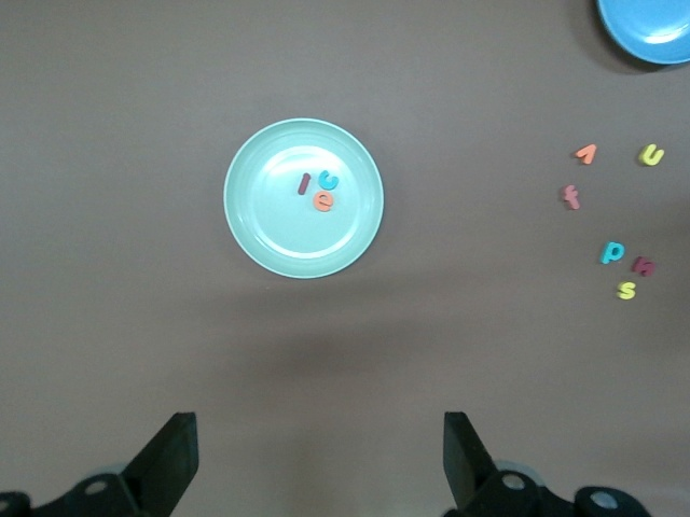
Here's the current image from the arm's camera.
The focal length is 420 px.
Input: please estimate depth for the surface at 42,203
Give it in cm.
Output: 52.6
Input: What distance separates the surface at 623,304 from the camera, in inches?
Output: 23.2
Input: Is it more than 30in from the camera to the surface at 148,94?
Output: nope
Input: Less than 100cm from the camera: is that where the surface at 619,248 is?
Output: yep
